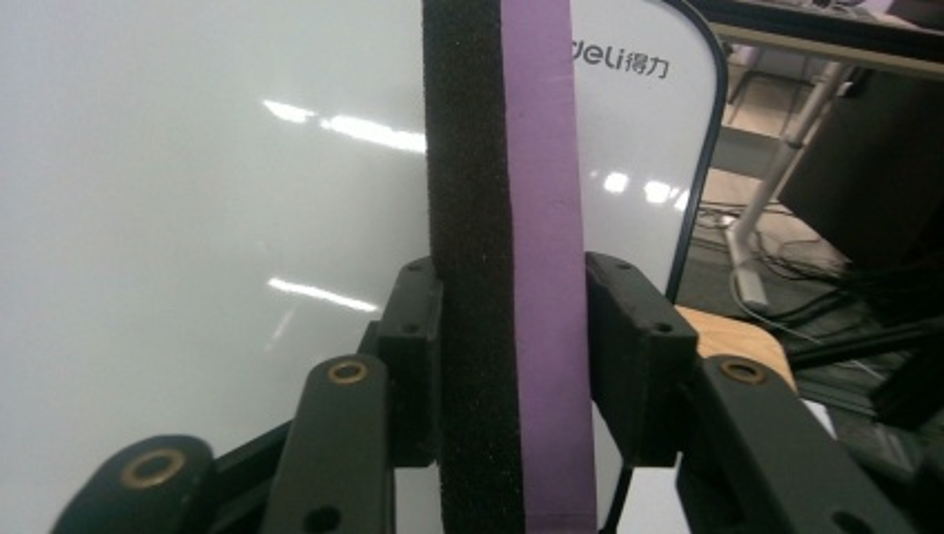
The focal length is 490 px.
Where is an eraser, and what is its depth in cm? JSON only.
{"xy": [506, 223], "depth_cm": 9.1}
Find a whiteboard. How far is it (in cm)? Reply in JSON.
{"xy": [201, 201], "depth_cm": 15.1}
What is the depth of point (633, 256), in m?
0.133
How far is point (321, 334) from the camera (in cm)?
14.6
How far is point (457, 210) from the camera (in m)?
0.092
